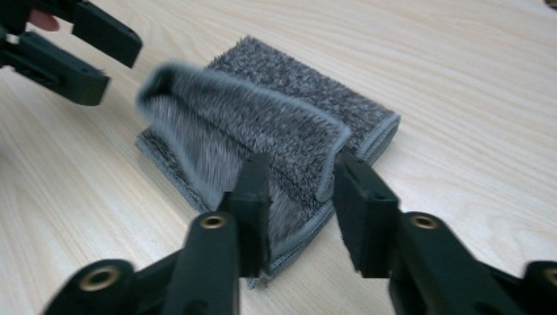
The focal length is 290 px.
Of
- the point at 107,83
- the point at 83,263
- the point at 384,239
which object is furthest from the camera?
the point at 83,263

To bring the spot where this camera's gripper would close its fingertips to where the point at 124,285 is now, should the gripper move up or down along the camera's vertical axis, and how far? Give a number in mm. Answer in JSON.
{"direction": "down", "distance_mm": 17}

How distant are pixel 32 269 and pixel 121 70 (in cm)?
18.5

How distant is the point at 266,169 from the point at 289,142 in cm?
8.0

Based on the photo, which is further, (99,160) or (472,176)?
(99,160)

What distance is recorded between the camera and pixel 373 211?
7.5cm

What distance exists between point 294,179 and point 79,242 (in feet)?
0.478

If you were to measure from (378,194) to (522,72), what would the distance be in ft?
0.796

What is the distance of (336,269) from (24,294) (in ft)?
0.607

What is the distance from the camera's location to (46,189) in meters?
0.208

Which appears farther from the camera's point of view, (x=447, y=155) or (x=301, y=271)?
(x=447, y=155)

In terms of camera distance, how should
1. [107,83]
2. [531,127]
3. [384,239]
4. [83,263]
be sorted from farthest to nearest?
[531,127]
[83,263]
[107,83]
[384,239]

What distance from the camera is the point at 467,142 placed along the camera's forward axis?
0.654 ft

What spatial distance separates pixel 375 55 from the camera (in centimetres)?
25.5

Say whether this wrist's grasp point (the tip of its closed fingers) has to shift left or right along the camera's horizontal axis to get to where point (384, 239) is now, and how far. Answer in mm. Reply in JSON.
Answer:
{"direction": "right", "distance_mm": 20}

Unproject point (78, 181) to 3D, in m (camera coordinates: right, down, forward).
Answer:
(-0.147, 0.017, 0.209)

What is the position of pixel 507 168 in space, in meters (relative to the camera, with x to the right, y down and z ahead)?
(0.151, 0.007, 0.186)

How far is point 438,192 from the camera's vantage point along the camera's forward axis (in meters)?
0.181

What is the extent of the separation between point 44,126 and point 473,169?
0.338m

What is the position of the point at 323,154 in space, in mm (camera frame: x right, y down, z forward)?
(27, -2, 166)

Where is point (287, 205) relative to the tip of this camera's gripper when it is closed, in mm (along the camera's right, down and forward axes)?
(-3, 19, 52)

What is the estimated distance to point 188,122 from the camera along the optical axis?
0.190 meters

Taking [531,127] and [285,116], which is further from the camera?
[531,127]

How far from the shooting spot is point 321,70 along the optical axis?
0.823 feet

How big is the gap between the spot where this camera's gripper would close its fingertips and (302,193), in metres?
0.055

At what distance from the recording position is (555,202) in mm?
171

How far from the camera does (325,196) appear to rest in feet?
0.537
